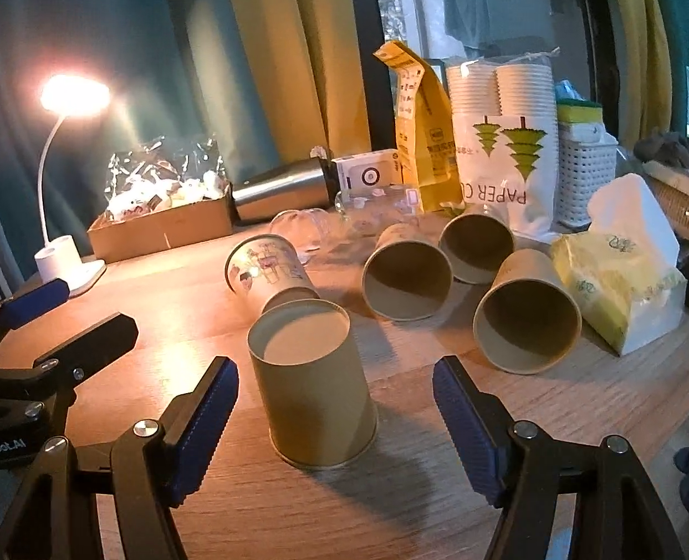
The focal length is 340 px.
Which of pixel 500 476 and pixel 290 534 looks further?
pixel 290 534

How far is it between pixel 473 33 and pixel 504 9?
9.58 inches

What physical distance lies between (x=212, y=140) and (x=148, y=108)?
143mm

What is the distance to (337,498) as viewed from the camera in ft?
0.532

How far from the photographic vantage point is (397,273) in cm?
33.9

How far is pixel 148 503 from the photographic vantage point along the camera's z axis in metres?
0.048

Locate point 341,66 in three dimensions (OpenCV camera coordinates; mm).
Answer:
(-3, -366, 505)

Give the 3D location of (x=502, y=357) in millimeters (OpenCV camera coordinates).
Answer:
(118, 58, 232)

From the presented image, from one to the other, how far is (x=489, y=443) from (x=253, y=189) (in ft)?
1.740

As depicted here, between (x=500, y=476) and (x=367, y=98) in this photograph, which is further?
(x=367, y=98)

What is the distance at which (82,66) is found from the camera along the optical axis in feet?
1.217

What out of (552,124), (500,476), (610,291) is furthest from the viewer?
(552,124)

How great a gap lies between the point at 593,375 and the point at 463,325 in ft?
0.402

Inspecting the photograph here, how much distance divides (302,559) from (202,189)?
1.827 feet

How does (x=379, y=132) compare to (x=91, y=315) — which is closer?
(x=91, y=315)

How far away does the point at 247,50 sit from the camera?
0.438 meters

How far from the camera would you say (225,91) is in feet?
1.545

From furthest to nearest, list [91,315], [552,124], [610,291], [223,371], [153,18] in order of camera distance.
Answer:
[153,18], [91,315], [552,124], [610,291], [223,371]

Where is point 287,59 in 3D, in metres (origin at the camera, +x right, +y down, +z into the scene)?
(-0.092, -0.359, 0.470)

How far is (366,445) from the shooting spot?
19.0 cm

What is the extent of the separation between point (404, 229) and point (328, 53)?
1.262ft

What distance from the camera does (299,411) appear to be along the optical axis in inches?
6.37

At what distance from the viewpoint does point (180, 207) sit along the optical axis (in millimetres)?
500
